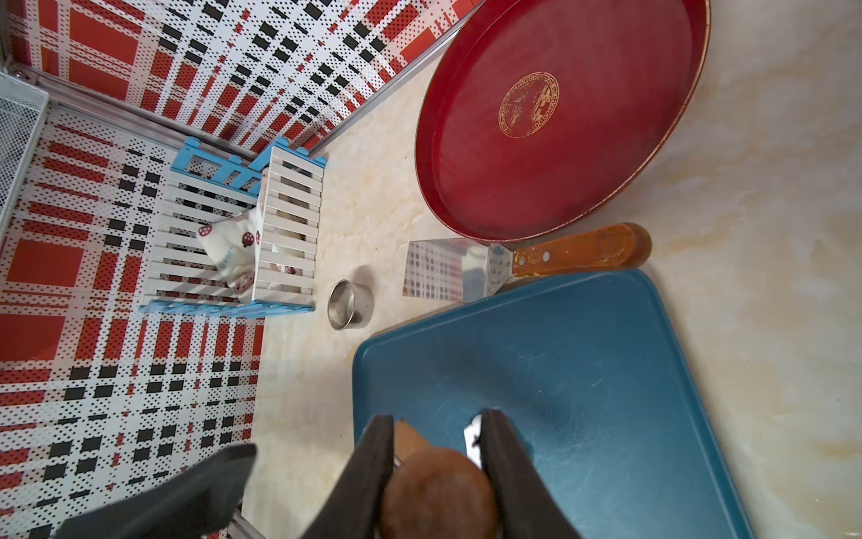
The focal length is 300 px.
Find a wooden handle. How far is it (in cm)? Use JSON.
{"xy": [615, 248], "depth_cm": 17.3}
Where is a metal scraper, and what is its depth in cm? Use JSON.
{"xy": [456, 270], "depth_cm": 36.3}
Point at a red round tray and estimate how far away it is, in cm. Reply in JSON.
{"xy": [561, 88], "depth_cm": 31.2}
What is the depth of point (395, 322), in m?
0.418
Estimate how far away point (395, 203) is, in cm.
46.3
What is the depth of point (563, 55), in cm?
31.7
